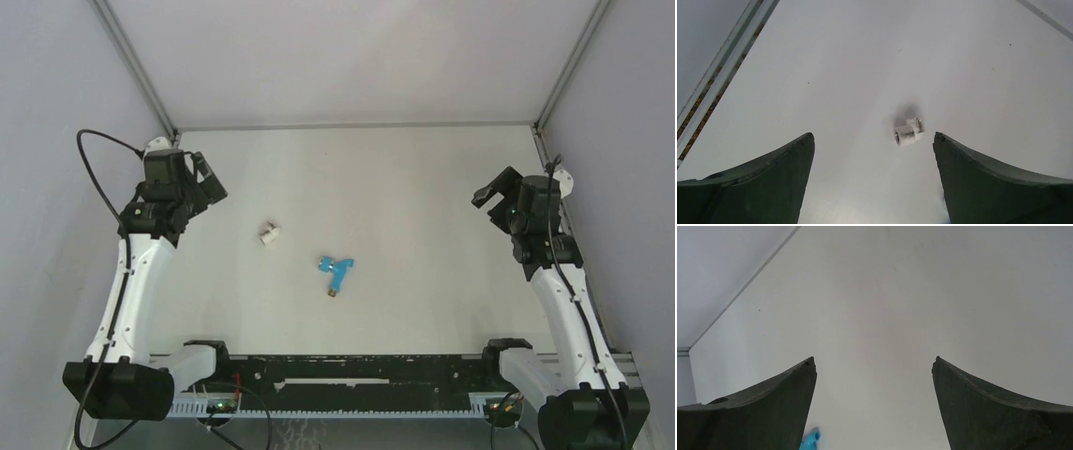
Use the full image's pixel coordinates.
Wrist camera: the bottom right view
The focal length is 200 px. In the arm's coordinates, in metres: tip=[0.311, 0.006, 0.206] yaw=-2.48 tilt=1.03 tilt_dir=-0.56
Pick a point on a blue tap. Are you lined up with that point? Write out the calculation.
Blue tap: pixel (812, 439)
Going straight down, the gripper lands at: (936, 353)
Offset right in the image: about -0.258 m
Offset up in the image: about -0.188 m
Image right, in the arm's axes = (cos(yaw), sin(yaw)) = (cos(-2.48), sin(-2.48)) = (-0.789, -0.614)
Image up, in the arm's axes = (-sin(yaw), cos(yaw)) = (0.614, -0.789)
Move = offset right * image right + offset up * image up = -0.258 * (-0.789, -0.614) + (-0.188) * (0.614, -0.789) = (0.088, 0.307) m
New position = tip + move = (0.311, 0.006) + (0.088, 0.307) = (0.399, 0.313) m
Distance to move = sqrt(0.088^2 + 0.307^2) = 0.319 m
Lined up (within 0.02 m)? 0.319 >= 0.02, so no
